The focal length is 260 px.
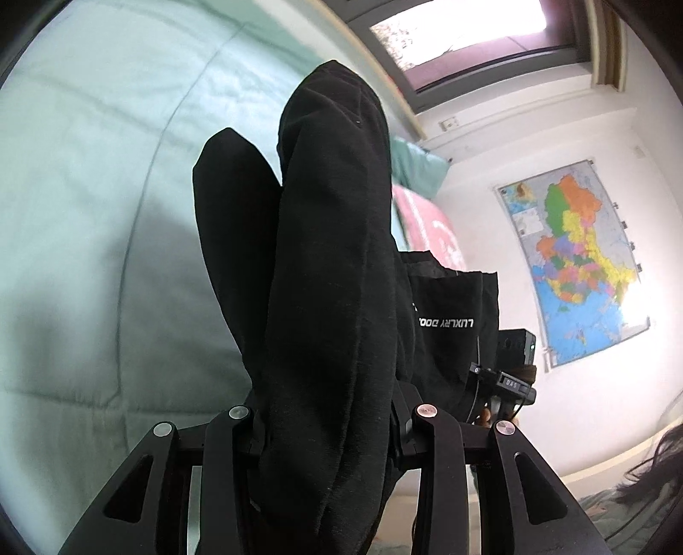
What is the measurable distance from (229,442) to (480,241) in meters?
1.25

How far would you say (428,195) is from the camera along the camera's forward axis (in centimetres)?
107.4

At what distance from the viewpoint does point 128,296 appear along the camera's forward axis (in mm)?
195

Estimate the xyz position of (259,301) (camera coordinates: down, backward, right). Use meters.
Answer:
(0.005, -0.111, -0.033)

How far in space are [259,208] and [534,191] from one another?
4.295ft

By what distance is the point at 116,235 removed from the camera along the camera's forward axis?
0.20 m

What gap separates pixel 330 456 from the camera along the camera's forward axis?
2.63 inches

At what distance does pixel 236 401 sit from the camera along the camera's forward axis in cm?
26.1

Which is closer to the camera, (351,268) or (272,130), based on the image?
(351,268)

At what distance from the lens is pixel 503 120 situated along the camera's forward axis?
0.87m

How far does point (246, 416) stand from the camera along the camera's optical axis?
0.08 m

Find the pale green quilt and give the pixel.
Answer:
(94,214)

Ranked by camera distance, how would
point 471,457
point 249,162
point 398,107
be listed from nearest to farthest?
point 471,457
point 249,162
point 398,107

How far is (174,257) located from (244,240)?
0.20 meters

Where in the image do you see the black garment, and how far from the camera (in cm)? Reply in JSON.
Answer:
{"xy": [325, 265], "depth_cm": 8.4}

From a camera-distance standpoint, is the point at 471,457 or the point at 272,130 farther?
the point at 272,130

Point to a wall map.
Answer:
[572, 265]

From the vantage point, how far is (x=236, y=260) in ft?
0.37

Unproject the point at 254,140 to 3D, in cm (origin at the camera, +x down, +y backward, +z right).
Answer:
(-27.2, -41.3, -14.9)

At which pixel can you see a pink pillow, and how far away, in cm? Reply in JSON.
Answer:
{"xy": [427, 231], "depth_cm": 92.2}

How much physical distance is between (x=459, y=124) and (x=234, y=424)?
1353 mm
